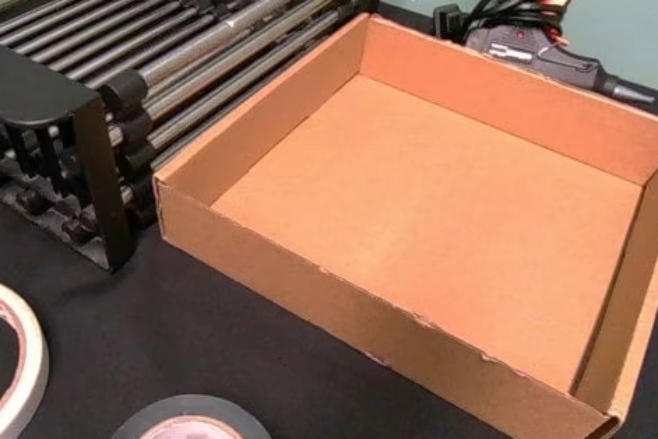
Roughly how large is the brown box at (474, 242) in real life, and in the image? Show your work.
True size ≈ 20.2 cm
Endpoints: (193, 143), (657, 307)
Apparent size = √((657 − 193)² + (307 − 143)²) = 492 px
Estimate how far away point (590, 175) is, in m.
0.318
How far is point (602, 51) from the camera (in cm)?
38.4
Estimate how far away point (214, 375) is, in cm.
22.3
